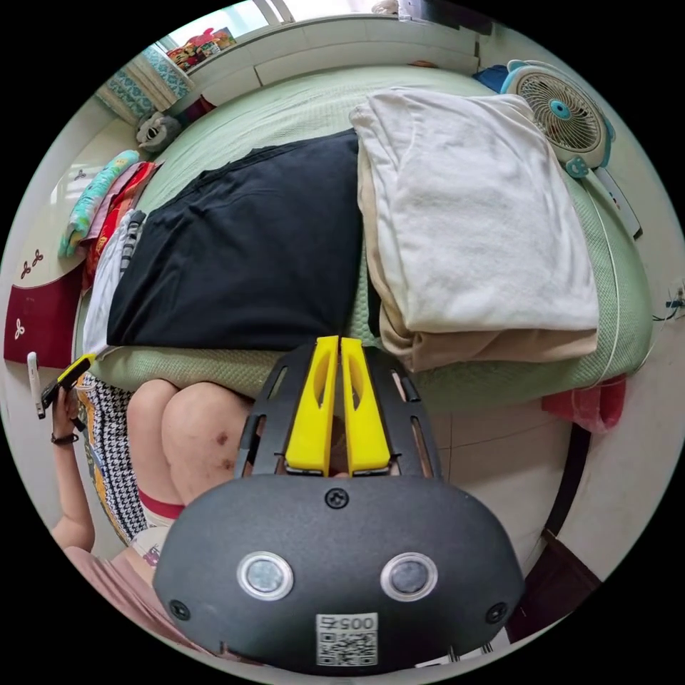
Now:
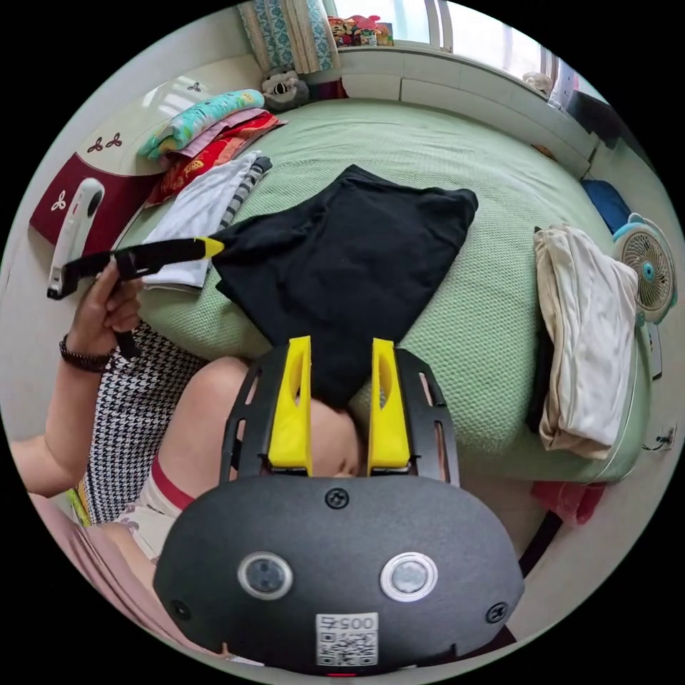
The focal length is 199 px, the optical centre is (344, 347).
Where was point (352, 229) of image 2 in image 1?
[188, 237]
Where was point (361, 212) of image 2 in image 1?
[194, 218]
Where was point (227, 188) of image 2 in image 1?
[116, 254]
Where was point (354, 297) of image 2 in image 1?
[190, 294]
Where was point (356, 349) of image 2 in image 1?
[198, 335]
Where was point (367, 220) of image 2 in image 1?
[198, 222]
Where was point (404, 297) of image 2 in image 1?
[220, 271]
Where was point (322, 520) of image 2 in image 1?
on the gripper
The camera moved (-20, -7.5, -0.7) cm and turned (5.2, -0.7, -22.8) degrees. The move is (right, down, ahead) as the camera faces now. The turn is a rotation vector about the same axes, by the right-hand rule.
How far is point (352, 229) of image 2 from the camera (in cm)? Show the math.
In image 1: (188, 237)
Lens distortion: too large to triangulate
Estimated depth: about 29.5 cm
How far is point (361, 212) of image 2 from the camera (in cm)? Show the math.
In image 1: (194, 218)
Lens distortion: too large to triangulate
Estimated depth: about 30.4 cm
